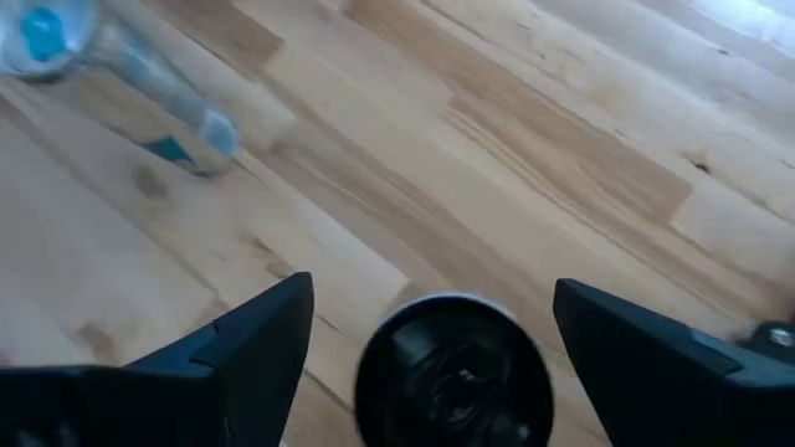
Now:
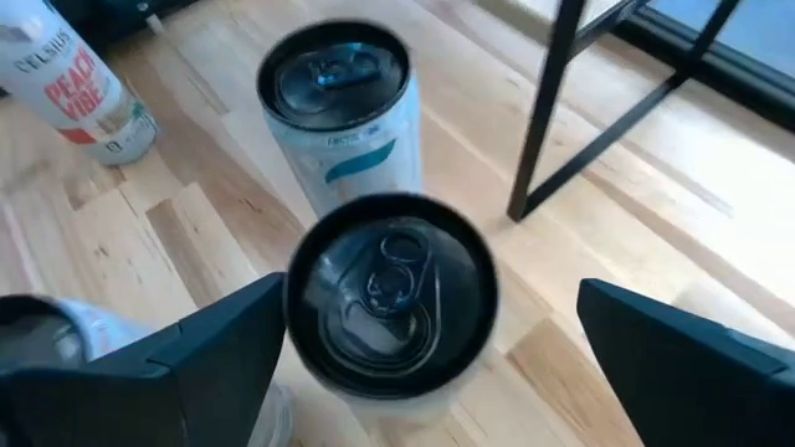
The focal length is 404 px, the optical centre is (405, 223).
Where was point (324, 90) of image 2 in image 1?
out of view
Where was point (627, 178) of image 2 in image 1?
out of view
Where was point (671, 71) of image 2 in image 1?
out of view
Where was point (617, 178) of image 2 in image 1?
out of view
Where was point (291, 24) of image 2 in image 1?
out of view
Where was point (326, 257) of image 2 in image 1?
moved
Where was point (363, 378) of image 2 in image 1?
moved
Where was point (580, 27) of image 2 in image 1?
out of view
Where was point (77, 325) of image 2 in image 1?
moved
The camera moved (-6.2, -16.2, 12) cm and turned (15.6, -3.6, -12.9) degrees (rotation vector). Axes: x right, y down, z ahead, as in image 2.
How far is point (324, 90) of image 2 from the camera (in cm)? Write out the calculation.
Match in image 1: out of view, so can't triangulate
Depth: about 13.5 cm
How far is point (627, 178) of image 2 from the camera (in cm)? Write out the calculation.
Match in image 1: out of view, so can't triangulate
Depth: about 28.9 cm
